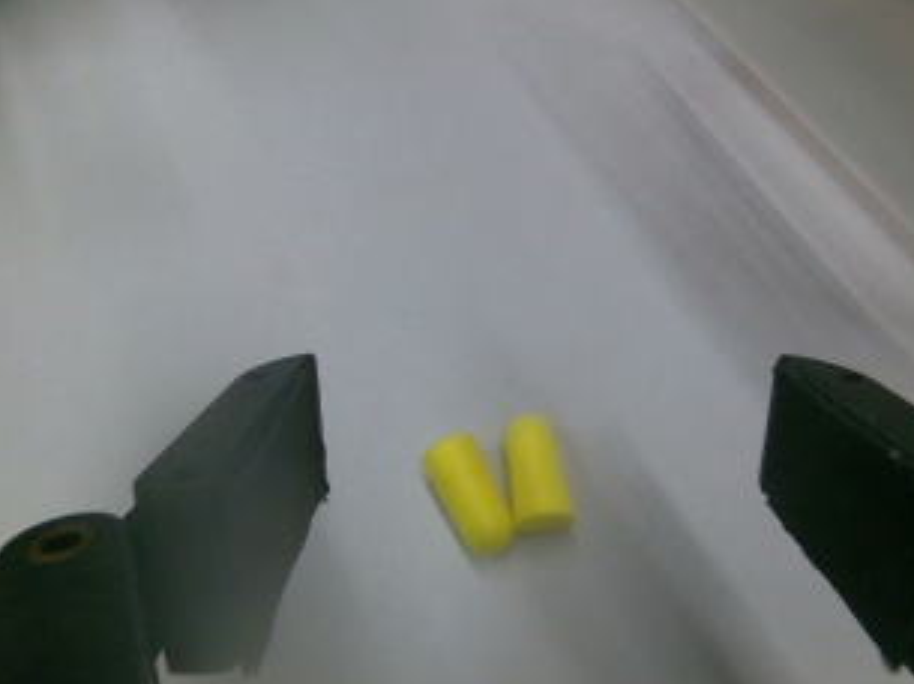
The span of the yellow capsule located at (457, 466) along its longest direction is 2.6 cm.
Width-wise, the yellow capsule located at (457, 466) comes in at 1.2 cm.
The depth at the yellow capsule located at (457, 466) is 14.0 cm.
